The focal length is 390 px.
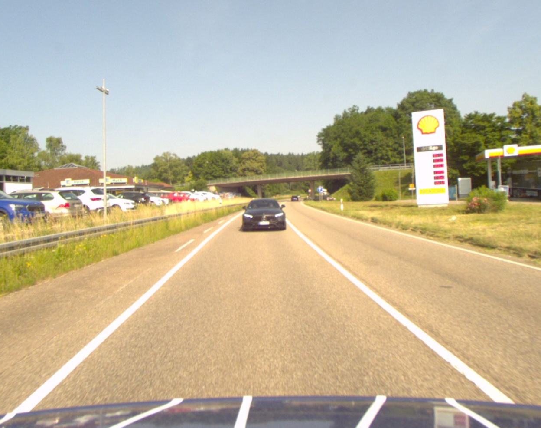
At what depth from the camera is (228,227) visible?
20902 mm

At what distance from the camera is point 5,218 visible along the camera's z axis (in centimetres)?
1235

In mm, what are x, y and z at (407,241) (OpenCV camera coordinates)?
(4205, 837, 12637)

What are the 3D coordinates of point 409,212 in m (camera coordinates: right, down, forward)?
(7.24, -0.08, 21.37)

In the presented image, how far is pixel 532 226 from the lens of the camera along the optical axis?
493 inches

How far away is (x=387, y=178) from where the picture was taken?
79783 millimetres

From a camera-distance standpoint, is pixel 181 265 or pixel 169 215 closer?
pixel 181 265

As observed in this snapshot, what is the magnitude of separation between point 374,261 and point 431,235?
5708mm

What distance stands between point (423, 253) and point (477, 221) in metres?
6.33

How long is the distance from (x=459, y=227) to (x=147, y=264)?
10.3 metres

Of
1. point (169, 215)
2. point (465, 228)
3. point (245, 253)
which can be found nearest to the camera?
point (245, 253)

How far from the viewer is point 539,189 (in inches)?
1611

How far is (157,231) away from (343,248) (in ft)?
28.7

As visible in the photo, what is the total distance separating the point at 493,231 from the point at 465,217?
4.01 m

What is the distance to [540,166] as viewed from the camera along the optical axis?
132 feet

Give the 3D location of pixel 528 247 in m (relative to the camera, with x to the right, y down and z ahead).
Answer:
(5.91, 0.76, 9.54)

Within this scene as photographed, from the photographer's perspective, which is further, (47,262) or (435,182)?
(435,182)

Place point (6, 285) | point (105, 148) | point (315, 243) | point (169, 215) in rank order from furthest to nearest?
1. point (169, 215)
2. point (105, 148)
3. point (315, 243)
4. point (6, 285)

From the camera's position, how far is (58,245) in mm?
10254

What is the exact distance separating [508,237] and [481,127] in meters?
67.3

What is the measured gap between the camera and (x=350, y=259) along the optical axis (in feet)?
30.7

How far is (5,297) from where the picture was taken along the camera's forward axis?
712 centimetres

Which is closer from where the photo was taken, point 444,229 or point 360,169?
point 444,229
